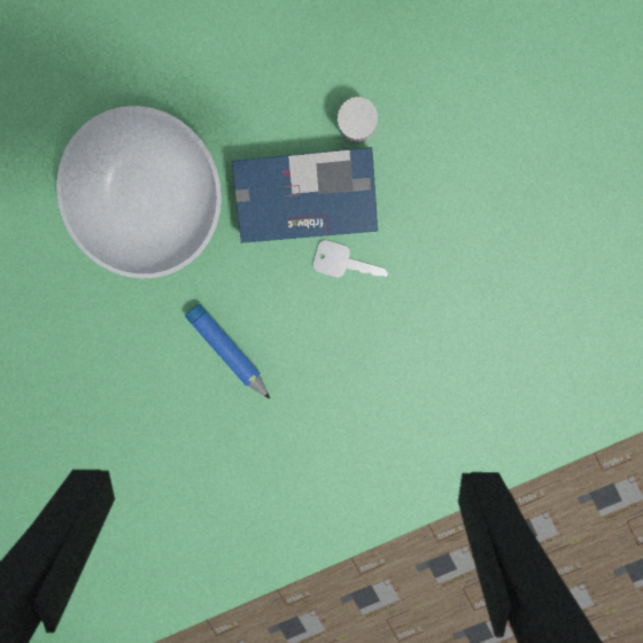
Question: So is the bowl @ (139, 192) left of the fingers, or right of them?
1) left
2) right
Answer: 1

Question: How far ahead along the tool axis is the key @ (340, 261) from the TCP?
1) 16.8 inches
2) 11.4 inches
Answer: 2

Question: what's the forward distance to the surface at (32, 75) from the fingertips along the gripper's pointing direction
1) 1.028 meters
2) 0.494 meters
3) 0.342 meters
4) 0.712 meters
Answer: 3

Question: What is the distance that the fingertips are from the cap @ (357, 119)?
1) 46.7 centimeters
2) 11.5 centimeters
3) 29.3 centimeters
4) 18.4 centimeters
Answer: 3

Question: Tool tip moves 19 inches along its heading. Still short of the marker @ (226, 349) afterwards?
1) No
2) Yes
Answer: 1

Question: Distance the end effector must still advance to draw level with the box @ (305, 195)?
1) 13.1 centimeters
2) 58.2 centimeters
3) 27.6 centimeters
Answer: 3

